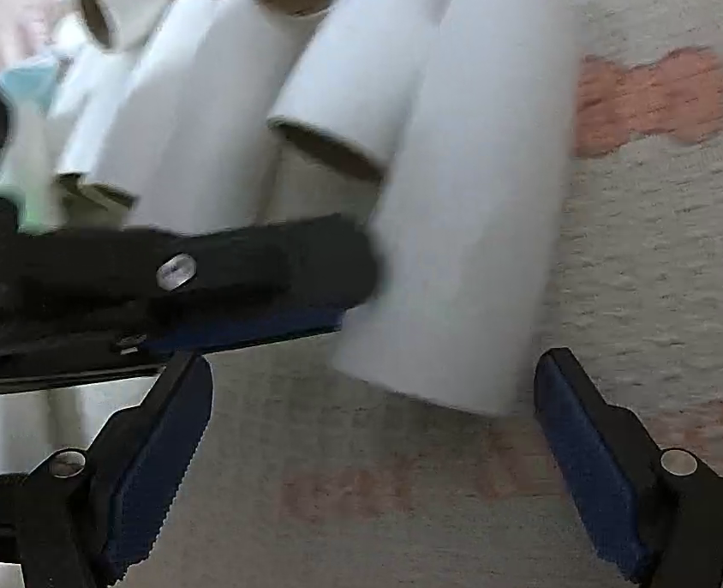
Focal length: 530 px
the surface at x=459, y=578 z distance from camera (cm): 14.8
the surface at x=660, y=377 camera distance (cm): 13.6
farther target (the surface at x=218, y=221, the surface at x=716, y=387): surface at x=218, y=221
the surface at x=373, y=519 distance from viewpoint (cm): 17.0
